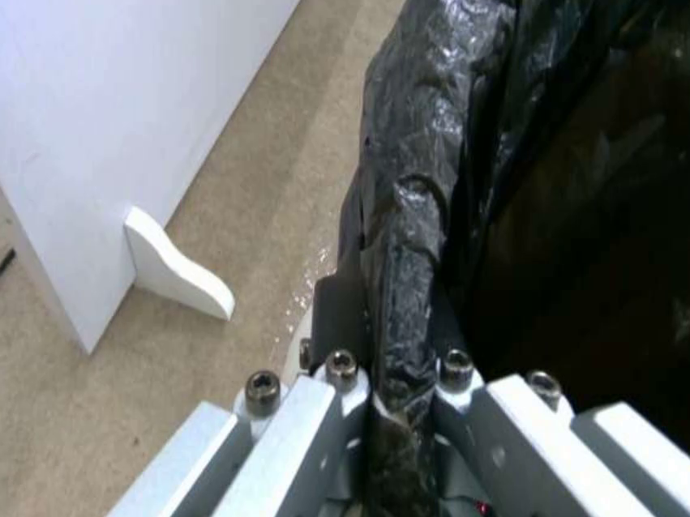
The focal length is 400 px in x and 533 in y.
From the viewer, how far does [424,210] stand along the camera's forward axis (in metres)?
0.105

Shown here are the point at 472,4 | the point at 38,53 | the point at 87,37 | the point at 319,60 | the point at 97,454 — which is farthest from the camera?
the point at 319,60

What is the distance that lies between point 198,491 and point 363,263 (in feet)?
0.208

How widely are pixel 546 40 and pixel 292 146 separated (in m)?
0.652

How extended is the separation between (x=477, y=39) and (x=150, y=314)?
53.6 cm

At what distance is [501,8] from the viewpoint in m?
0.125

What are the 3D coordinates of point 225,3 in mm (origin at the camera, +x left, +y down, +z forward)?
(183, -294, 611)

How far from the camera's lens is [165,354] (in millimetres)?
522

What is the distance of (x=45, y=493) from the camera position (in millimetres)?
422

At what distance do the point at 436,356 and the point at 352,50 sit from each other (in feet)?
3.069

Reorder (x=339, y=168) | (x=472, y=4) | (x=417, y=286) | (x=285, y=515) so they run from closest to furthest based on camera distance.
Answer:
(x=285, y=515), (x=417, y=286), (x=472, y=4), (x=339, y=168)

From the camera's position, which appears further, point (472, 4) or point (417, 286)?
point (472, 4)

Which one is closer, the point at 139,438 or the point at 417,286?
the point at 417,286

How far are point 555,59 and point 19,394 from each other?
0.591 m

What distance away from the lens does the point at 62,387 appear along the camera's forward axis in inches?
18.73

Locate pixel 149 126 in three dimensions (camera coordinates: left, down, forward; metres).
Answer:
(0.243, -0.123, 0.490)

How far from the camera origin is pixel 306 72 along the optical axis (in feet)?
2.863

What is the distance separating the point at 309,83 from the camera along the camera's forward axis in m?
0.856

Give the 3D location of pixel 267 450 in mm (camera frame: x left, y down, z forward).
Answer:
(14, 27, 74)

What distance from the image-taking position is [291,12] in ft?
3.120

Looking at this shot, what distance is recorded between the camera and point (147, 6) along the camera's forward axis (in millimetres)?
433

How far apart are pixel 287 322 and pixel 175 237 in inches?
8.03

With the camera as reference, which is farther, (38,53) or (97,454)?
(97,454)
